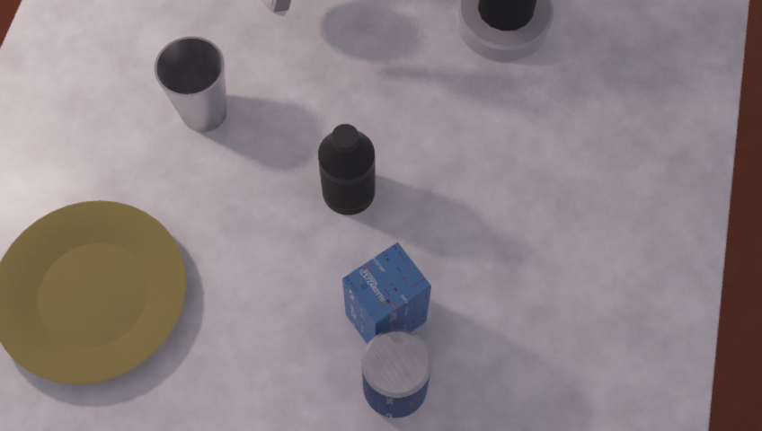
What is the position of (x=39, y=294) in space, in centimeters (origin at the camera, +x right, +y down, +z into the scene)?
(-40.8, 9.4, 117.9)

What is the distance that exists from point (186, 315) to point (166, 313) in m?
0.026

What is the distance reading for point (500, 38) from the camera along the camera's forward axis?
1288 mm

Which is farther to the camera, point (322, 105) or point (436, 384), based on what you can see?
point (322, 105)

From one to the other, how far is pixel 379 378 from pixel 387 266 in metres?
0.120

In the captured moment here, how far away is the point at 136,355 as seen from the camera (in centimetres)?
113.5

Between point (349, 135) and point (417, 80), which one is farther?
point (417, 80)

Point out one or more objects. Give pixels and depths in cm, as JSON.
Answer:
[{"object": "cup", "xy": [194, 75], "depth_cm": 125.6}, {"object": "can", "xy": [395, 373], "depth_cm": 103.4}]

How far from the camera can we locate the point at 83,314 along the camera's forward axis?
1.169 meters

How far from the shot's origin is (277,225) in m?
1.219

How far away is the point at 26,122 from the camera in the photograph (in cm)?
127.6

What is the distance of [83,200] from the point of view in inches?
48.51

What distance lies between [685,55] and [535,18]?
0.209 m

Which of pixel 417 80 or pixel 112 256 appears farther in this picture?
pixel 417 80

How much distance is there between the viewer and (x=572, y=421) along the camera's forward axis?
3.688ft

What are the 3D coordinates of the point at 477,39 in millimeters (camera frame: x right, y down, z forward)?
(126, -230, 1290)

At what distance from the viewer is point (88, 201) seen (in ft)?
3.956

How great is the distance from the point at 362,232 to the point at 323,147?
13.4cm
